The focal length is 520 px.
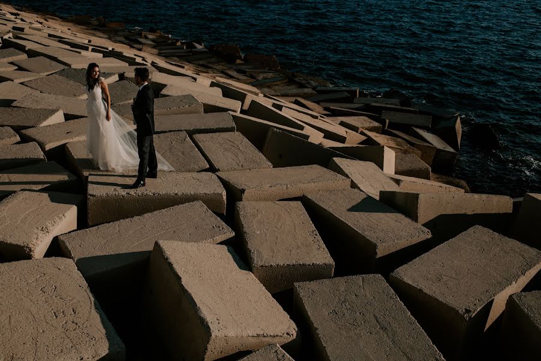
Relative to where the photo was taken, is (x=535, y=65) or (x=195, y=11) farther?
(x=195, y=11)

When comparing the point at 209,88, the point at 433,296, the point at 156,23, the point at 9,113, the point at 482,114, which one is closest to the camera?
the point at 433,296

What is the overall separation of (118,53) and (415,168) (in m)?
7.59

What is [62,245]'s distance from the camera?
4383mm

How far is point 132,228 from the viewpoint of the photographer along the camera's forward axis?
4.58 meters

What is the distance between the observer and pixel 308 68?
18734mm

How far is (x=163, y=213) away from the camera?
480 cm

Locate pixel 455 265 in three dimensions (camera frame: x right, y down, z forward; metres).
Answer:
(1.56, 0.71, 4.38)

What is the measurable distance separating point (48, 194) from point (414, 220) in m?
3.66

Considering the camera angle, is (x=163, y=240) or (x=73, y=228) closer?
(x=163, y=240)

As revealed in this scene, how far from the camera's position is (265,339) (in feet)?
11.3

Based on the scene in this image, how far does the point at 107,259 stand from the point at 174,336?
3.08 ft

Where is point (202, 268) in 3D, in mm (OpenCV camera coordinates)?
(-512, 661, 3889)

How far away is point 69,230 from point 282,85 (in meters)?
11.6

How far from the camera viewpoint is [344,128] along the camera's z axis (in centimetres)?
1008

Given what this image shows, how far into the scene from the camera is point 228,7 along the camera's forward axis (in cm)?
2758

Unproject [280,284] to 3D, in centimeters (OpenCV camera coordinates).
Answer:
(8, 87, 432)

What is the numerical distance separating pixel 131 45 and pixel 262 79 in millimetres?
6033

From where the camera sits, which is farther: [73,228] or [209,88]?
[209,88]

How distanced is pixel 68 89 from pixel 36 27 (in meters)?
8.94

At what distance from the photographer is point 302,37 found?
22.8 meters

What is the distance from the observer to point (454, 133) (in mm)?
12430

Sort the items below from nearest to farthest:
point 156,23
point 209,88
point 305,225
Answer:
point 305,225 → point 209,88 → point 156,23
